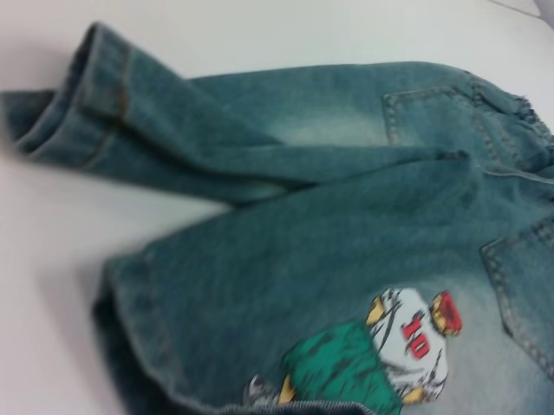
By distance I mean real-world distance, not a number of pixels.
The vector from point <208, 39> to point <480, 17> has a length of 18 inches.
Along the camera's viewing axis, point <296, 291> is 10 inches out.
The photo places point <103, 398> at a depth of 7 inches.
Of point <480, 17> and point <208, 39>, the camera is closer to point <208, 39>.
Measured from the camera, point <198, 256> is 9 inches away.
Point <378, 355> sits 11 inches from the camera.
